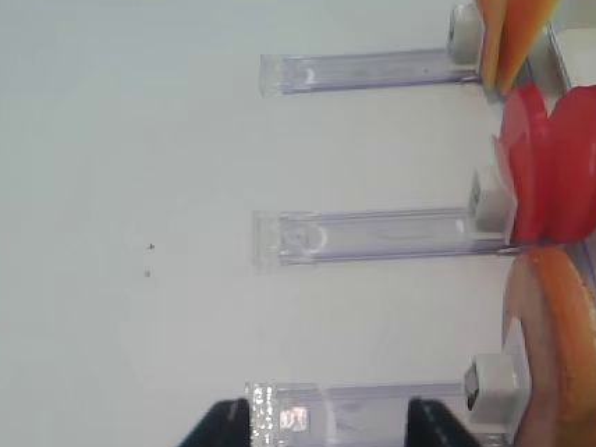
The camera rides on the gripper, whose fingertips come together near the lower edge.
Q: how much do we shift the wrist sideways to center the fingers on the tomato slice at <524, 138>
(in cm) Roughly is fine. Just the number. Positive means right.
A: 10
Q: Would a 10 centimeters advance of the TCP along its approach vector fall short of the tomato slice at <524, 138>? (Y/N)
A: Y
